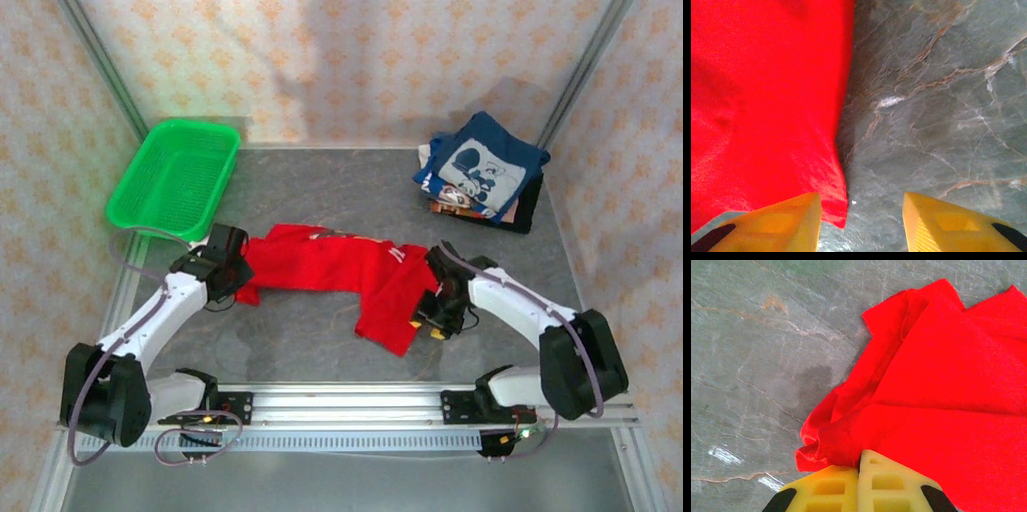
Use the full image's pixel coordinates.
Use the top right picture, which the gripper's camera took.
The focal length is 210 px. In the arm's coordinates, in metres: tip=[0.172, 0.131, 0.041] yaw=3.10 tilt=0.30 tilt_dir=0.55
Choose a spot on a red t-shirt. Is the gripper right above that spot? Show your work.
Red t-shirt: at (764, 105)
Spot straight below the gripper: (874, 159)
Error right in the image: about -0.058 m
Error up in the image: about 0.030 m
Image right, in the arm's axes = (cos(yaw), sin(yaw)) = (cos(3.10), sin(3.10)) = (-0.999, 0.042)
Image up, in the arm's axes = (-sin(yaw), cos(yaw)) = (-0.042, -0.999)
Move = error right * image right + error up * image up = -0.058 * (-0.999, 0.042) + 0.030 * (-0.042, -0.999) = (0.057, -0.032) m
New position = tip + move = (0.172, 0.131) + (0.057, -0.032) = (0.229, 0.099) m
Length of the move = sqrt(0.057^2 + (-0.032)^2) = 0.065 m
Lined up (within 0.02 m)? 0.065 >= 0.02, so no
